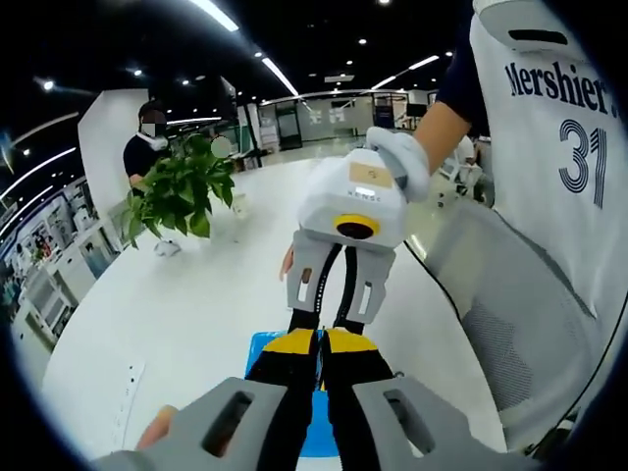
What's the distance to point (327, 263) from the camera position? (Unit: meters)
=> Roughly 0.167 meters from the viewpoint.
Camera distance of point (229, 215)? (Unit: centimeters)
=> Maybe 79.5 centimeters.
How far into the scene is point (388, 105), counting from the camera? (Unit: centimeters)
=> Maybe 498.3 centimeters.
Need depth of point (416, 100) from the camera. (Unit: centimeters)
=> Somewhere near 479.8 centimeters.
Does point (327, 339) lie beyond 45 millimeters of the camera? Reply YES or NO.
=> YES.
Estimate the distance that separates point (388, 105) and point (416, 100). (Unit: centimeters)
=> Around 100.3 centimeters.
